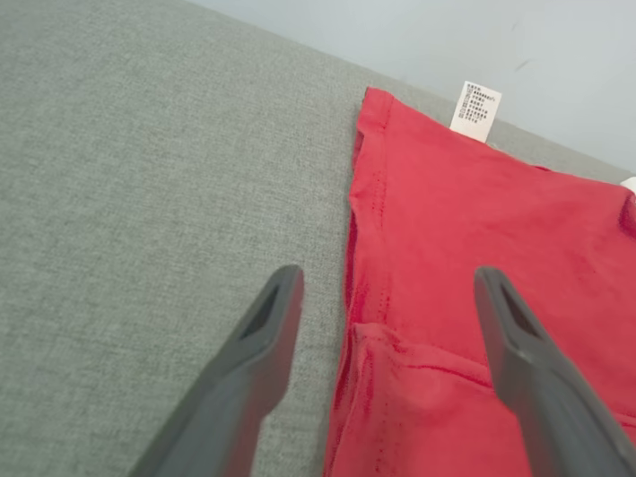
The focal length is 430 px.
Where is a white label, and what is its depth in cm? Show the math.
Position in the image: (477, 103)
Edges: (467, 135), (484, 87)
Span in pixels = sqrt((484 - 467)^2 + (135 - 87)^2) = 51 px
Physical span: about 3.0 cm
Distance = focal length * physical span / span in pixels = 430 * 3.0 / 51 = 25.3 cm
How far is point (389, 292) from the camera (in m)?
0.176
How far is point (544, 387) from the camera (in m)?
0.076
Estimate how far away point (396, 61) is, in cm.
49.2
